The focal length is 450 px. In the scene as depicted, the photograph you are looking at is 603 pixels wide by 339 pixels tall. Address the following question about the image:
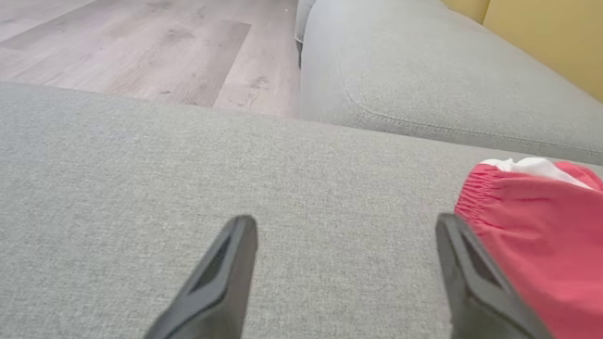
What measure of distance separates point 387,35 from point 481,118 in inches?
13.61

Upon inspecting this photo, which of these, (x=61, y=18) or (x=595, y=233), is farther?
(x=61, y=18)

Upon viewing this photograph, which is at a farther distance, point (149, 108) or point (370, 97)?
point (370, 97)

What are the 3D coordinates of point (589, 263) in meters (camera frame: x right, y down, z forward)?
(0.153, 0.050, 0.224)

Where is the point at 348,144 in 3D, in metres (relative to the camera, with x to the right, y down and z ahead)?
(0.044, -0.023, 0.413)

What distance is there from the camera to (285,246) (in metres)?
0.262

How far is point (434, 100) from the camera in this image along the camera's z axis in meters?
0.654

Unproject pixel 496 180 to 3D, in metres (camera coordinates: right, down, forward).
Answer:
(0.101, 0.005, 0.226)

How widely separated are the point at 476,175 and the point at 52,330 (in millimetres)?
216

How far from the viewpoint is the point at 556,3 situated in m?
1.153

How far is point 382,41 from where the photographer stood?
0.873 meters

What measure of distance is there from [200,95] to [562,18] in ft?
3.431

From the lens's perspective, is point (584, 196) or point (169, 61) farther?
point (169, 61)

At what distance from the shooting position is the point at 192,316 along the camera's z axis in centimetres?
7.6

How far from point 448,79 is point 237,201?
1.735 ft

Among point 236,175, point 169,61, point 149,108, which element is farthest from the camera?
point 169,61

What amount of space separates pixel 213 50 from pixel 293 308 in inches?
70.31

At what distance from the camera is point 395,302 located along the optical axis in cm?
23.4

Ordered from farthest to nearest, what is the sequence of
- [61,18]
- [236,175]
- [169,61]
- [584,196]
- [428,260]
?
1. [61,18]
2. [169,61]
3. [236,175]
4. [428,260]
5. [584,196]

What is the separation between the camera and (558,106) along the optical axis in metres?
0.703

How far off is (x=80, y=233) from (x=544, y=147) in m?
0.609

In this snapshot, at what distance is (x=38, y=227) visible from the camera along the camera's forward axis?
25.5 centimetres

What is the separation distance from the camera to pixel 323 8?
1.325 m
